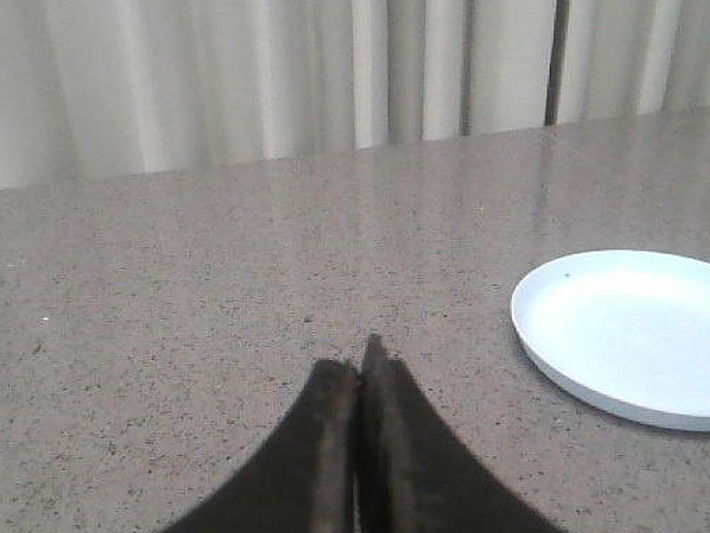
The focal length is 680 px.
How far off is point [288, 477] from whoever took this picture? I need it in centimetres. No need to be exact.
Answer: 8 centimetres
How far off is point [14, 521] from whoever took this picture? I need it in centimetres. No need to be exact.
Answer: 34 centimetres
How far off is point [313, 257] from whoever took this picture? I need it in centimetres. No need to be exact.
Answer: 57 centimetres
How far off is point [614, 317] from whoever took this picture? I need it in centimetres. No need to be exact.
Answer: 47 centimetres
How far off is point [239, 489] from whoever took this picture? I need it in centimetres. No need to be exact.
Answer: 8 centimetres
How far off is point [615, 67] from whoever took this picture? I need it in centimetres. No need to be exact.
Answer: 87 centimetres
